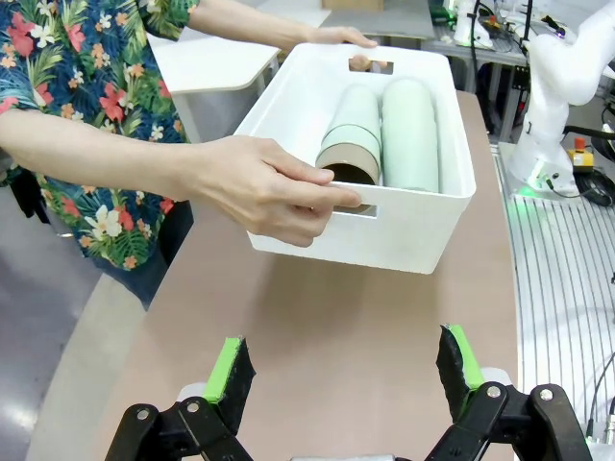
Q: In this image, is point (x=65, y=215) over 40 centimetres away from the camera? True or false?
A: True.
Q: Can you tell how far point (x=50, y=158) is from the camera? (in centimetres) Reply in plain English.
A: Point (x=50, y=158) is at a depth of 31.8 centimetres.
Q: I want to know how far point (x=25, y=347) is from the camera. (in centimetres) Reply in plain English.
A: Looking through the camera, point (x=25, y=347) is about 150.2 centimetres away.
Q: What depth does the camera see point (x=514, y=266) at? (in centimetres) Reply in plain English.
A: The distance between the lens and point (x=514, y=266) is 69.2 centimetres.
